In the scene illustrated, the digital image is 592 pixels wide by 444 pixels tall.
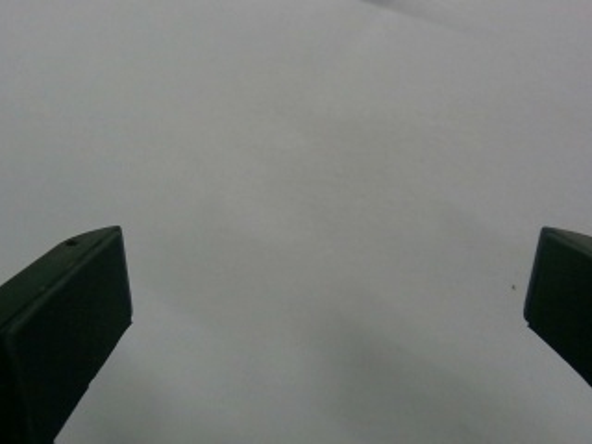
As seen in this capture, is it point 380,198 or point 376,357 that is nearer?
point 376,357

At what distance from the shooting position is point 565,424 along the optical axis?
137 millimetres

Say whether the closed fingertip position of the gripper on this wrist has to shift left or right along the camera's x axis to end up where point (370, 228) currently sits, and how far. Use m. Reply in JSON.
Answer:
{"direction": "right", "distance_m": 0.025}

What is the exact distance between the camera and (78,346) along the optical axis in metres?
0.071

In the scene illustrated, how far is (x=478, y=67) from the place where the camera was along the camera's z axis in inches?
8.23

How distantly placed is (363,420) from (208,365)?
2.37 inches

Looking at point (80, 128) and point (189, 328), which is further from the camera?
point (80, 128)

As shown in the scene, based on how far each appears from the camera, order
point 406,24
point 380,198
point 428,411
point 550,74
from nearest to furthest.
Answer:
point 428,411
point 380,198
point 550,74
point 406,24

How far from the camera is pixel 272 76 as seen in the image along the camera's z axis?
0.215 metres

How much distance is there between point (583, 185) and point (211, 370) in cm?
17.4

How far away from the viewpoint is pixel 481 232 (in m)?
0.169

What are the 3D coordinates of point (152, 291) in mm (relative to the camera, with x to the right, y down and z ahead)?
(-59, 29, 165)

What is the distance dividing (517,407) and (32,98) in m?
0.271

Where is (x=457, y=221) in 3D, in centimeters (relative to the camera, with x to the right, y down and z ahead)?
(6.9, 0.0, 17.2)

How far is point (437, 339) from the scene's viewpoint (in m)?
0.152

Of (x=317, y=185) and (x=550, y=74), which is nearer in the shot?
(x=317, y=185)

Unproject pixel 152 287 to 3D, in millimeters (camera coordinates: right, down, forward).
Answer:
(-60, 27, 166)

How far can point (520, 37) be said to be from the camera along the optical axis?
217 mm

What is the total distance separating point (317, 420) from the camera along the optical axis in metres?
0.143

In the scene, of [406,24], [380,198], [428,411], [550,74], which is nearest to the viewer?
[428,411]

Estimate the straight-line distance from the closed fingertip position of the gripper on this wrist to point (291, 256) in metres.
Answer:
0.057

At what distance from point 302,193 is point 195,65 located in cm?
10.4

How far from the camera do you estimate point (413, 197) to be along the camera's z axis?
177 mm

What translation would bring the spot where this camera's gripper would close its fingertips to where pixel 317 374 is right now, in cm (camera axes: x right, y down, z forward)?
(0.1, 5.0, 3.7)

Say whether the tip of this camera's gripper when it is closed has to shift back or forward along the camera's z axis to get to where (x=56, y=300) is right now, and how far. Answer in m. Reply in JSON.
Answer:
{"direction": "back", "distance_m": 0.048}

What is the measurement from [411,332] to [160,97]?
0.170 meters

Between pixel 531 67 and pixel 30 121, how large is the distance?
0.264 meters
